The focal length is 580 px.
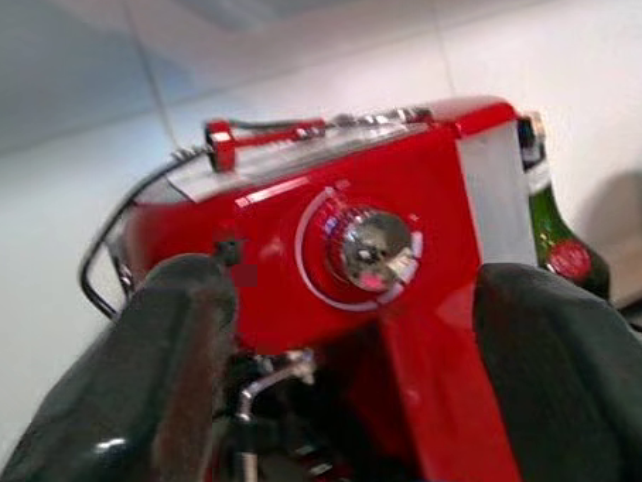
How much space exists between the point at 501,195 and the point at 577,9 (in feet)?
1.227

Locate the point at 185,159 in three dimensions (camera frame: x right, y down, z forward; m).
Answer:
(-0.096, -0.058, 0.405)

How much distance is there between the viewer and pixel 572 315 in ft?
0.238

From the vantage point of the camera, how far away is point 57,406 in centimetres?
6.0

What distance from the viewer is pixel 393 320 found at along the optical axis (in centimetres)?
32.3

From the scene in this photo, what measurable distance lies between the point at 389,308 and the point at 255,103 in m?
0.249

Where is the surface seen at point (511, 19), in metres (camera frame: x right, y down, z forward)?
(0.189, -0.222, 0.570)

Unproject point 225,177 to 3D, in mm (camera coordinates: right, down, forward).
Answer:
(-57, -38, 340)

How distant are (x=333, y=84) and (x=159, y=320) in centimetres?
47.1

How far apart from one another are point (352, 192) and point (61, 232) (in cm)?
26.4

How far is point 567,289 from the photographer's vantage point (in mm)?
80

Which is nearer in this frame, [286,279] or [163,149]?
[286,279]

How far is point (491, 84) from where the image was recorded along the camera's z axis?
573 millimetres

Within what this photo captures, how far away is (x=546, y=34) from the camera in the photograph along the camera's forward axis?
23.08 inches

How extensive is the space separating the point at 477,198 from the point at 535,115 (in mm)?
213

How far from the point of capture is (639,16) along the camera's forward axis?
62.6 centimetres

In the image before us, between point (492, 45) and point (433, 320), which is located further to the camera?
point (492, 45)

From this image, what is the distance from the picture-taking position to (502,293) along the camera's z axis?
8.7cm

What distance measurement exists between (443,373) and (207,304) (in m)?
0.282

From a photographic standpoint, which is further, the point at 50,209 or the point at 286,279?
the point at 50,209

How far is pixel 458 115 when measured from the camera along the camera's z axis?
0.334 m

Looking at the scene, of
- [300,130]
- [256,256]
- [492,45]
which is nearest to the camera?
[256,256]

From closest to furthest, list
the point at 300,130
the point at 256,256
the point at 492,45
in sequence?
1. the point at 256,256
2. the point at 300,130
3. the point at 492,45
